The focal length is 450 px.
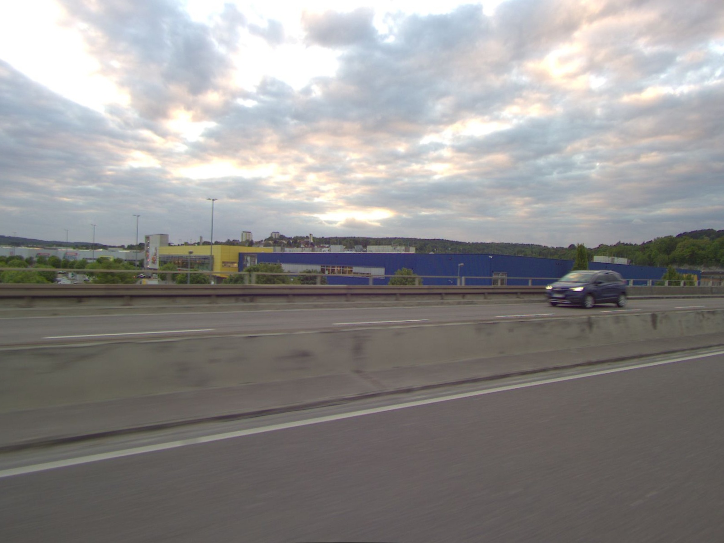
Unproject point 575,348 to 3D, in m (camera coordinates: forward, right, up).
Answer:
(8.65, 4.09, -1.41)

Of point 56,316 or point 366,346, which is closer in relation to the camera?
point 366,346

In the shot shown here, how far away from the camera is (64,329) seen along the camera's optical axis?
903 centimetres

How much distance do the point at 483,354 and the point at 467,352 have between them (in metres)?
0.40

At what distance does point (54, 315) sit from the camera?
1140 cm

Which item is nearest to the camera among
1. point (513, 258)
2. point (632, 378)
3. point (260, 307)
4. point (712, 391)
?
point (712, 391)

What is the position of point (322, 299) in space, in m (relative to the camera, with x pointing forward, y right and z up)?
(16.38, -1.46, -0.98)

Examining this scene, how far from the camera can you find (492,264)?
7395 centimetres

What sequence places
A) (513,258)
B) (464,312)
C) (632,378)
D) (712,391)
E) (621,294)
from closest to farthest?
(712,391), (632,378), (464,312), (621,294), (513,258)

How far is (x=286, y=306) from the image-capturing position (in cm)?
1495

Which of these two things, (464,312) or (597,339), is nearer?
(597,339)

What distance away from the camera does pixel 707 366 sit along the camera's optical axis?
26.2 ft

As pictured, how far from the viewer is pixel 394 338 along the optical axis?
6.55m

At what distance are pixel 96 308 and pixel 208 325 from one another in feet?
13.5

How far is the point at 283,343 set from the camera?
557cm

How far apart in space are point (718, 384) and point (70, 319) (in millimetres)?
12862

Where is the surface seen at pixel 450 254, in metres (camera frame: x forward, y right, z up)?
(80.21, 15.75, 3.01)

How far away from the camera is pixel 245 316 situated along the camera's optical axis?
12553 millimetres

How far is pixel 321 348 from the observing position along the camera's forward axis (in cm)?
585

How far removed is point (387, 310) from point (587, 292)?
9.67m

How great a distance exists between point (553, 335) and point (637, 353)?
180 cm

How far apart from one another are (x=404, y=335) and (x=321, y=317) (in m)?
6.05

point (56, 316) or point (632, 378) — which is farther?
point (56, 316)
